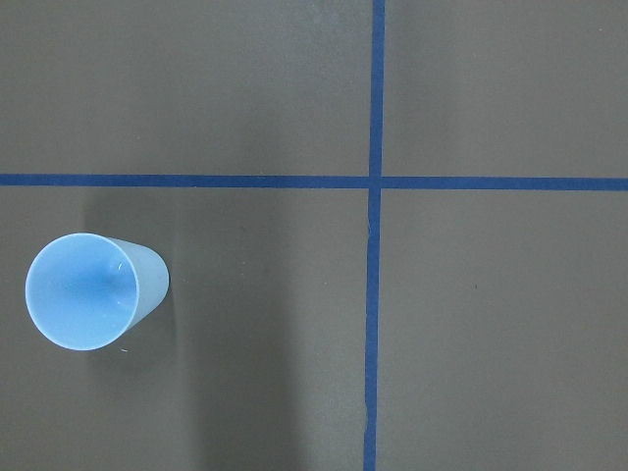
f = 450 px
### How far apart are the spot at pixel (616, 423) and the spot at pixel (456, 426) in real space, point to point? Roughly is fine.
Best guess: 129 millimeters.

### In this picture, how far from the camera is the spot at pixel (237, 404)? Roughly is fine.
Approximately 378 millimeters.

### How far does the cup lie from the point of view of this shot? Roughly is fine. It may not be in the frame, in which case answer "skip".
It's 359 millimeters away.

